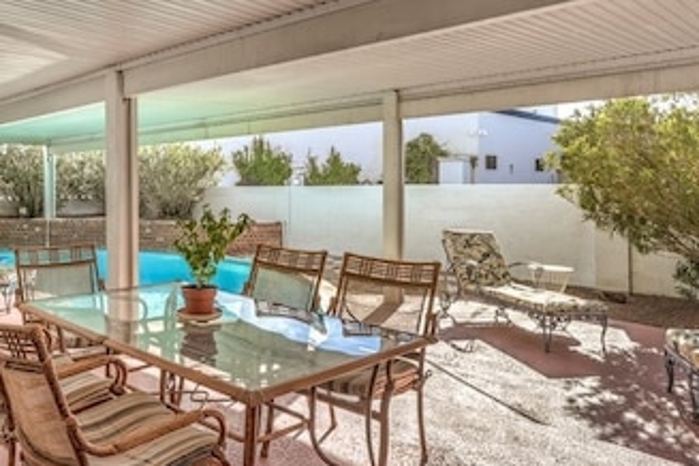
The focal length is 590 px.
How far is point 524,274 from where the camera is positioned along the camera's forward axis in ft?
28.6

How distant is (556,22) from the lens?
15.0 feet

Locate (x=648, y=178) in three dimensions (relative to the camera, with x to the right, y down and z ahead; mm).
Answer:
(3263, -650, 7397)

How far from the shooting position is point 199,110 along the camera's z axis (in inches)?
338

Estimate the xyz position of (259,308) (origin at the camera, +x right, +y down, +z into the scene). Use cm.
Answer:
(-54, 43, 342)

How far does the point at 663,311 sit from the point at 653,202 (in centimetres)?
134

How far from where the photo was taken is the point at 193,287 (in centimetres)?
313

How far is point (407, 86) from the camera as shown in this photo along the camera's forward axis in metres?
7.23

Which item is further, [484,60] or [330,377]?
[484,60]

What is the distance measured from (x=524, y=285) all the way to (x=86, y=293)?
517cm

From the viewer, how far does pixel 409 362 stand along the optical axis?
3317 mm

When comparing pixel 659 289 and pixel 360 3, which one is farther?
pixel 659 289

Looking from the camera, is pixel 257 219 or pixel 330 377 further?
pixel 257 219

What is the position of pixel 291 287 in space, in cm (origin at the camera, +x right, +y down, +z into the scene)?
(-38, 33, 369)

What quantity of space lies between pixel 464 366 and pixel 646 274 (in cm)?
458

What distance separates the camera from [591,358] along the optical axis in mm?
5582

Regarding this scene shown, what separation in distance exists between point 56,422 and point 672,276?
8272 millimetres

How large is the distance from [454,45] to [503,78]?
1752 mm

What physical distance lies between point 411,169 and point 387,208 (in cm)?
735

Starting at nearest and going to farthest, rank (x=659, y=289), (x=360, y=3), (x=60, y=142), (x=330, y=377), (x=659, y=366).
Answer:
(x=330, y=377), (x=360, y=3), (x=659, y=366), (x=659, y=289), (x=60, y=142)

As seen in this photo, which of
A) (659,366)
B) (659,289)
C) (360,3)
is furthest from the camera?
(659,289)

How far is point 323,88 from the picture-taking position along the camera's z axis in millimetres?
7069

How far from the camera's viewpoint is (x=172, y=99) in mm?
7340
